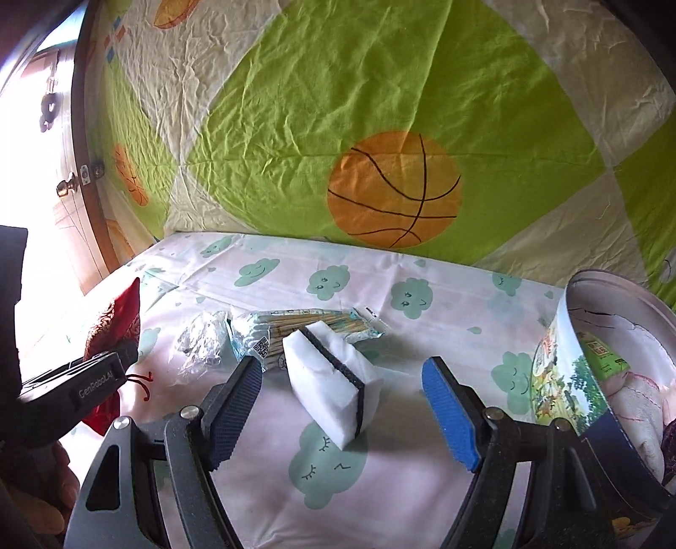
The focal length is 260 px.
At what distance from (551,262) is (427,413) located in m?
0.258

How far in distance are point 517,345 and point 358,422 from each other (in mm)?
168

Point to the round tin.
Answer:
[566,372]

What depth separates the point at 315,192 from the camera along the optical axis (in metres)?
0.285

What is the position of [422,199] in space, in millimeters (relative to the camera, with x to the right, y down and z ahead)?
(86, -96, 254)

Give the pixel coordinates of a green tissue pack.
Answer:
(599,352)

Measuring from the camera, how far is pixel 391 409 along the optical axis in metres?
0.160

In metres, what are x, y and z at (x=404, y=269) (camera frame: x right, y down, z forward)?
(0.075, -0.025, 0.299)

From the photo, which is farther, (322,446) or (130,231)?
(130,231)

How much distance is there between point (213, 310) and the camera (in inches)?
9.87

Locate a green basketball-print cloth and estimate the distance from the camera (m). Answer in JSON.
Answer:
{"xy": [380, 126], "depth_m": 0.211}

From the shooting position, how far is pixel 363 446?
0.456 ft

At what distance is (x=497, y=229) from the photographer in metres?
0.253

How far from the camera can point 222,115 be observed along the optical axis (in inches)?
9.71

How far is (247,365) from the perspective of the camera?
0.340 feet

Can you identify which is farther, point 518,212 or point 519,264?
point 519,264

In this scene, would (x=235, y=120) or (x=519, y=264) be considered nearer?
(x=235, y=120)

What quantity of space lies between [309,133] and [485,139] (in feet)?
0.583

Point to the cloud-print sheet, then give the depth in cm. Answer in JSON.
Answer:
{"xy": [380, 477], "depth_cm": 12.1}

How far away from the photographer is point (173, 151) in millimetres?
304

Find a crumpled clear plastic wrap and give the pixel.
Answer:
(203, 338)

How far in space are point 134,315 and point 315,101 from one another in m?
0.259
